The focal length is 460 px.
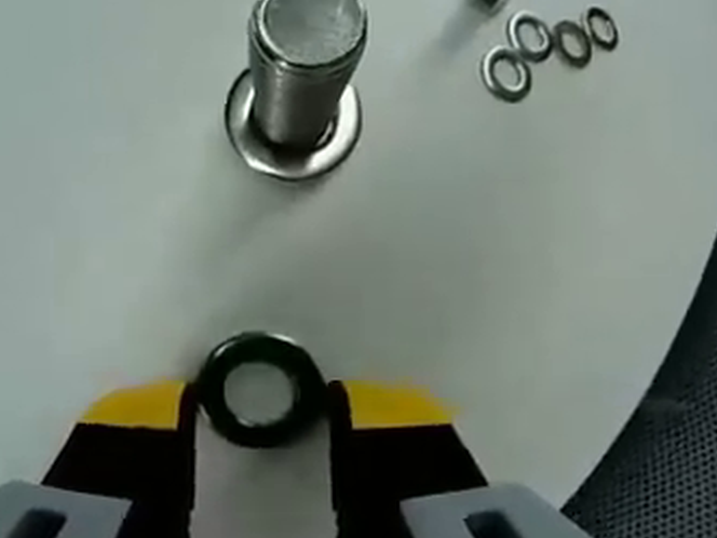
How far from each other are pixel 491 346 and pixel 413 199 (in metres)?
0.055

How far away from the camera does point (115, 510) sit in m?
0.059

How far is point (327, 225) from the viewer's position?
0.438ft

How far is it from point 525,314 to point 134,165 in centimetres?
13.4

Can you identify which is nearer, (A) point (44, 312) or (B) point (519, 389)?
(A) point (44, 312)

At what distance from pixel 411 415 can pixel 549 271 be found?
0.268 feet

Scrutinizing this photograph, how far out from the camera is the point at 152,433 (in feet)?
0.267

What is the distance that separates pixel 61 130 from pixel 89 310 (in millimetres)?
57

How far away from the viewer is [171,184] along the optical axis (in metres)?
0.124

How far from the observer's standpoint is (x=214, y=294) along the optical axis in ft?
0.420

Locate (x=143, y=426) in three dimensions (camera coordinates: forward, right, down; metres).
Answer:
(0.082, -0.041, 0.034)

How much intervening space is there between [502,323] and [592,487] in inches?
3.76

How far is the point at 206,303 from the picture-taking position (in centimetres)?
12.8

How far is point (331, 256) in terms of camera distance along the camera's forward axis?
134 mm

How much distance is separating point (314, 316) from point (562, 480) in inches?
4.88

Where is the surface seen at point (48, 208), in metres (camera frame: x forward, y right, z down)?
(0.116, -0.094, -0.016)

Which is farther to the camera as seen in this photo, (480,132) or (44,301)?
(480,132)

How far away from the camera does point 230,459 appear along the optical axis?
13.2 cm

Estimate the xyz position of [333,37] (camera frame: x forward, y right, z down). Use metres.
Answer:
(0.065, -0.003, -0.035)

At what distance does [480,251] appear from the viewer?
143 mm
